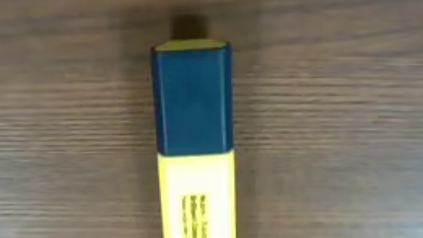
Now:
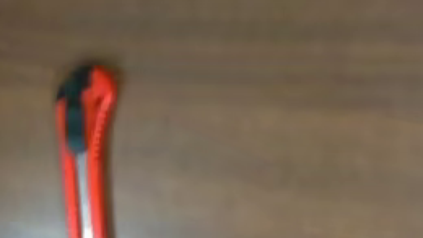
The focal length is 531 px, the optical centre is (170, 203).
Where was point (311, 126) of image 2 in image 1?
[83, 100]
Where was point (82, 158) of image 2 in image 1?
out of view
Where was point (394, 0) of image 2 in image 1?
out of view
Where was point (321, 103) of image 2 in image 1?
[91, 62]
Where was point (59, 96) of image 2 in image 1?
out of view
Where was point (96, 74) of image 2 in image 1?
out of view
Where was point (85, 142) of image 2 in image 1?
out of view
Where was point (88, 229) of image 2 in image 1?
out of view
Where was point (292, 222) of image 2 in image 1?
out of view
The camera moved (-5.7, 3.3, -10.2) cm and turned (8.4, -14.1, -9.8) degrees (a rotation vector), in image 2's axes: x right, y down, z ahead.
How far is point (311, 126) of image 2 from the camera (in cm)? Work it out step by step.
Same point in image 1: (83, 100)
Lens distortion: small
Without the rotation = (83, 100) rotated by (-8.4, 14.1, 9.8) degrees = (226, 178)
Disparity in x = 226 − 311 = -85 px
Pixels from centre = 226 − 170 = 56 px
Depth = (focal length × move right − pixels from centre × move ahead) / disparity = (531 × (-5.7) − 56 × (-10.2)) / (-85) = (-3026.7 − (-571.2)) / (-85) = -2455.5 / (-85) = 28.9 cm
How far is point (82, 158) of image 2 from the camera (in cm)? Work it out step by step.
Same point in image 1: out of view, so can't triangulate
Depth by eye ≈ 32.9 cm
